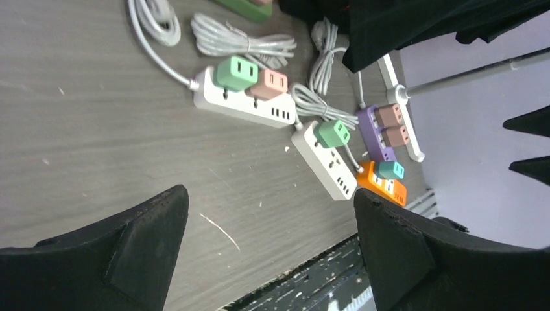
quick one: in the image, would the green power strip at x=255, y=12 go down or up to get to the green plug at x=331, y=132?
Down
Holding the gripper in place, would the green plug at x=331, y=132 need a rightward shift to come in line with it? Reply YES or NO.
NO
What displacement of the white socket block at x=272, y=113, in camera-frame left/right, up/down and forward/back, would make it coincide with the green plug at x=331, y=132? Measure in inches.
Right 3.7 inches, down 1.0 inches, forward 1.1 inches
